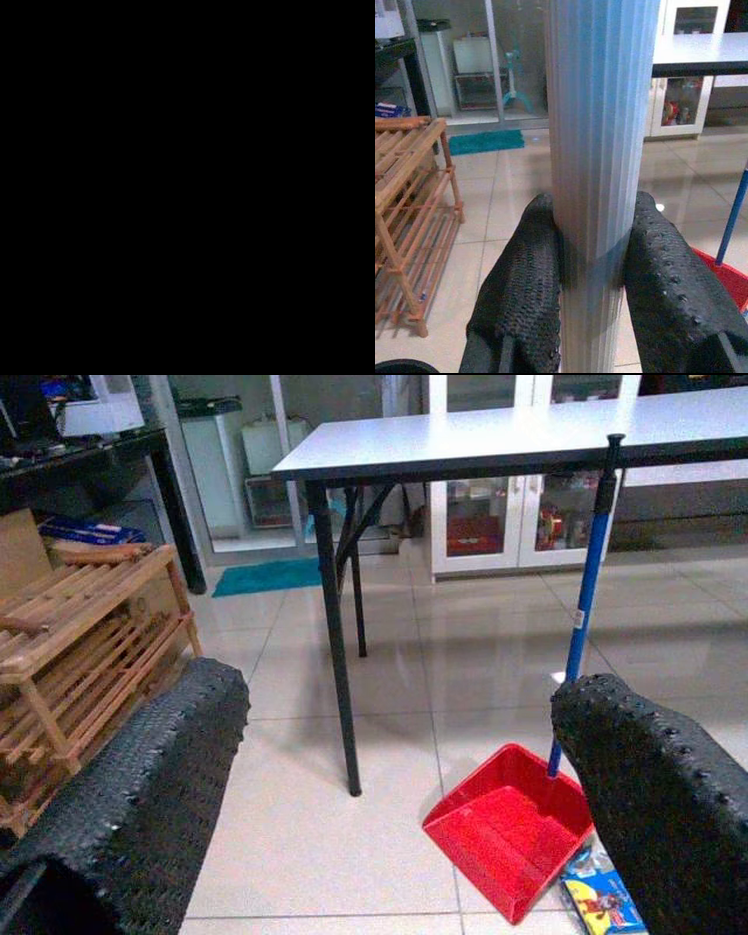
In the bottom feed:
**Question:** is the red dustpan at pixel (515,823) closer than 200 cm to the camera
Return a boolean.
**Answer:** True

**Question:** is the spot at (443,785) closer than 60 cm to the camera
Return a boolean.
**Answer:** False

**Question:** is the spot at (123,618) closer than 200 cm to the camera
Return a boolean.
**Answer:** True

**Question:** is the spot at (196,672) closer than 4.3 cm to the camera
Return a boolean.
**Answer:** False

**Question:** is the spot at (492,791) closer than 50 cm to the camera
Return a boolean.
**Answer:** False

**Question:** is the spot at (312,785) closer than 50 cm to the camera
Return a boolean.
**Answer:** False

